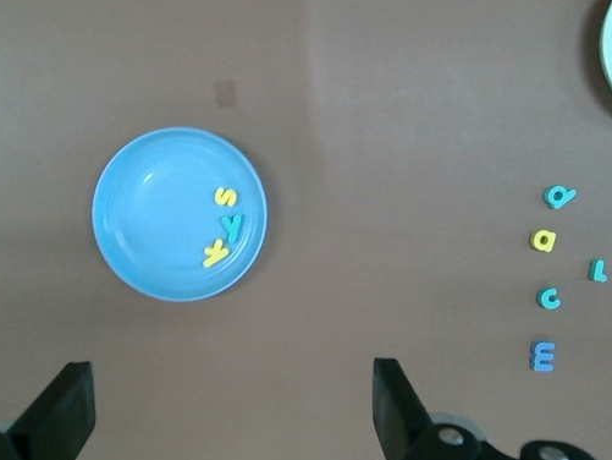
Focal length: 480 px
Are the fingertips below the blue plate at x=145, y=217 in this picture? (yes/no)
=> Yes.
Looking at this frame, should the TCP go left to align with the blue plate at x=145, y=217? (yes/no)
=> yes
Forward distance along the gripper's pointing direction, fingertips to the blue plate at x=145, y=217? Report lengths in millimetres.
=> Close to 396 mm.
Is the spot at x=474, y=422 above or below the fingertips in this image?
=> The spot at x=474, y=422 appears below the fingertips in the image.
